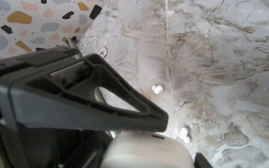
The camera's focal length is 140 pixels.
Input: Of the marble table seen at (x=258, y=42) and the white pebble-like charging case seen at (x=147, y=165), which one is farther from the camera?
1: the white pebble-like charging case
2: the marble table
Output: 2
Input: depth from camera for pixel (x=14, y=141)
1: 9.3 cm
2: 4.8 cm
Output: 1
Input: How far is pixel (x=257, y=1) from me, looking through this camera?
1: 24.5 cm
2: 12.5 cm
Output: 1
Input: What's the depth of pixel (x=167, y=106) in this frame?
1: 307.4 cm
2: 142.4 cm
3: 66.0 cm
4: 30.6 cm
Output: 4
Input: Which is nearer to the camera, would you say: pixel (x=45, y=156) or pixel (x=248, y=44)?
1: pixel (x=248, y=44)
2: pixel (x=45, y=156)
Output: 2
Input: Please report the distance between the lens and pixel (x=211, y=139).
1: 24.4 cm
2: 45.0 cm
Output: 1
